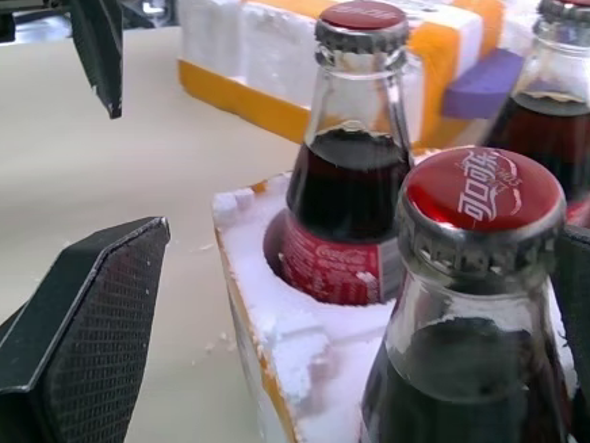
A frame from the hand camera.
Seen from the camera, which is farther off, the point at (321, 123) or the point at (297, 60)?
The point at (297, 60).

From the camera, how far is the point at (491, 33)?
18.2 inches.

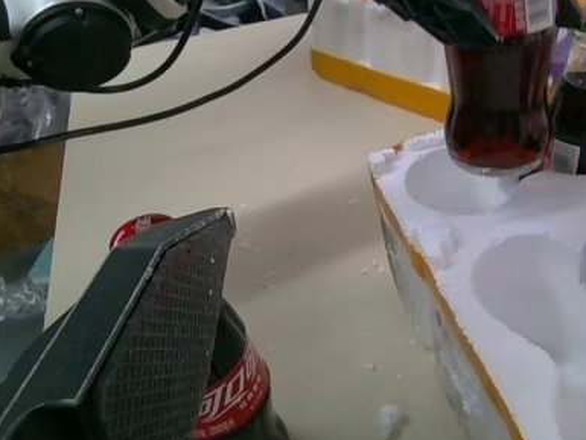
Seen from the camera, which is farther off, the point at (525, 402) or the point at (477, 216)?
The point at (477, 216).

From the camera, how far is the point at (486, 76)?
11.2 inches.

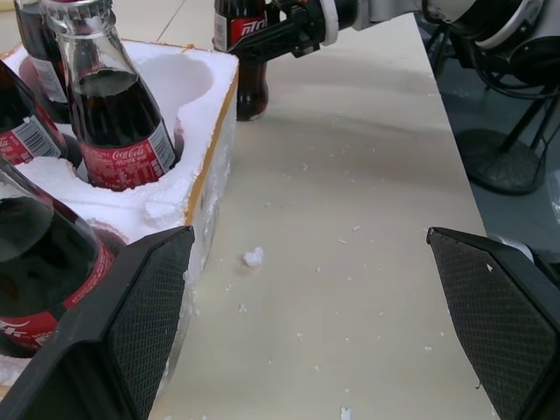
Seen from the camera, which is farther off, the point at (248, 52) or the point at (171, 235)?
The point at (248, 52).

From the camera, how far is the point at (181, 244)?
3.6 inches.

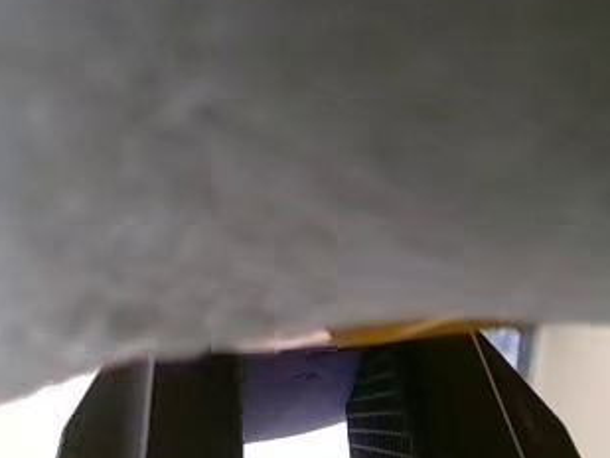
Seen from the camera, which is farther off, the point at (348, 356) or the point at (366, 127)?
The point at (348, 356).

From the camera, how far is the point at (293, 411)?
3.4 inches.

